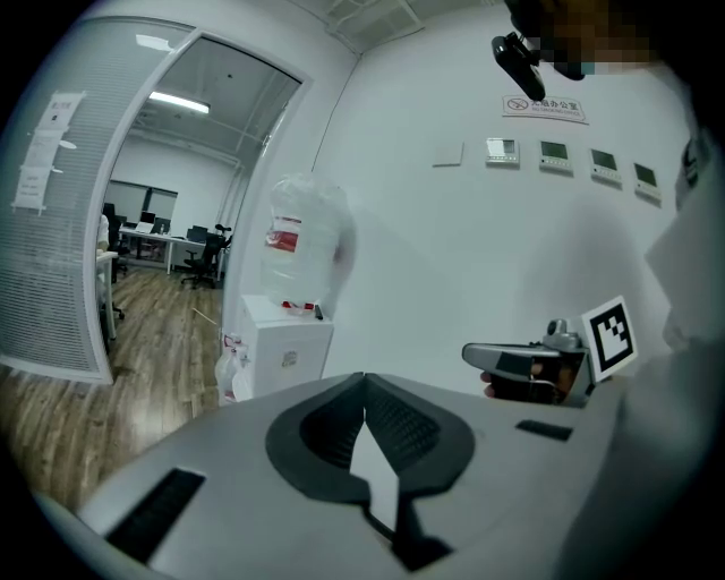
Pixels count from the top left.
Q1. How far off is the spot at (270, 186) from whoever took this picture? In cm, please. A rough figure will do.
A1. 90 cm

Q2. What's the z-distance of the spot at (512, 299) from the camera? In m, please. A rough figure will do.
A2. 0.29 m

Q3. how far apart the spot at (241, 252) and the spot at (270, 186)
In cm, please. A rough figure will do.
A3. 45 cm

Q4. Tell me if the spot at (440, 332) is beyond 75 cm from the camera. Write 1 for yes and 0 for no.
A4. 0

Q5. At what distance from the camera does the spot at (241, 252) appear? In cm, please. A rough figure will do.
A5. 94 cm

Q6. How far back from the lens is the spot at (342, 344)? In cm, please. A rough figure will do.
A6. 61 cm

